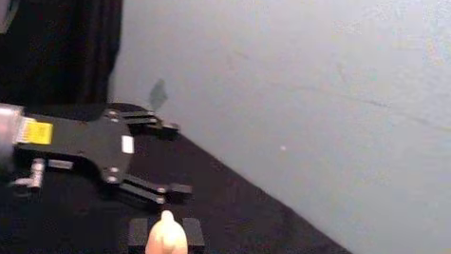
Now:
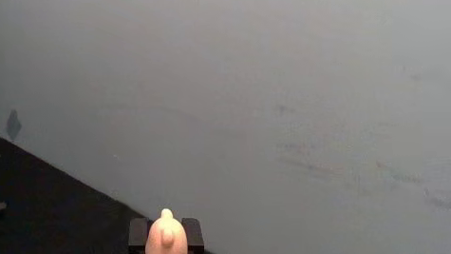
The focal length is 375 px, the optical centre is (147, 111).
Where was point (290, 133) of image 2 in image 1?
out of view
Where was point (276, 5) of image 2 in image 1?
out of view
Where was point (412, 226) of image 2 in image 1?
out of view
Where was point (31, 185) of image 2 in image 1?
[178, 162]
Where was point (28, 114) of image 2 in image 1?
[176, 86]
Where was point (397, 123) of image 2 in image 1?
out of view
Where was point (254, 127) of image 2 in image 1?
out of view
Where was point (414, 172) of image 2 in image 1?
out of view
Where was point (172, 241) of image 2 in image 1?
moved
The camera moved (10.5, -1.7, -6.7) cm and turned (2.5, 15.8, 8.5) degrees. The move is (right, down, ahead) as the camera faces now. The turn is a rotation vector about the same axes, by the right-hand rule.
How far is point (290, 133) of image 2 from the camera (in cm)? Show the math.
Match in image 1: out of view, so can't triangulate
Depth by eye ≈ 42.9 cm
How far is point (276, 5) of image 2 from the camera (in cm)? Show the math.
Match in image 1: out of view, so can't triangulate
Depth by eye ≈ 41.5 cm
